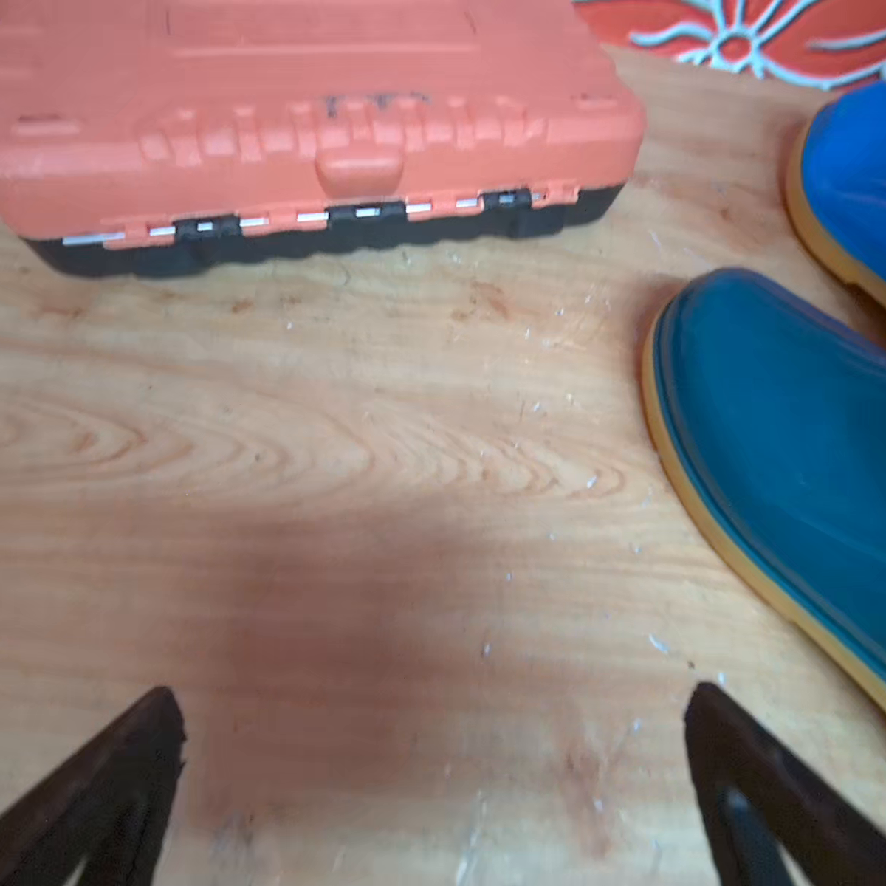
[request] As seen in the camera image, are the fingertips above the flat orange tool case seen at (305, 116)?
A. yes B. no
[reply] B
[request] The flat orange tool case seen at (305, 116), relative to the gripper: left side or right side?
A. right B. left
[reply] B
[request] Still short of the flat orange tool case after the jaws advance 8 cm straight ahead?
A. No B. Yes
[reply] B
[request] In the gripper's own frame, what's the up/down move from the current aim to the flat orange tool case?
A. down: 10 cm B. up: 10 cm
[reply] B
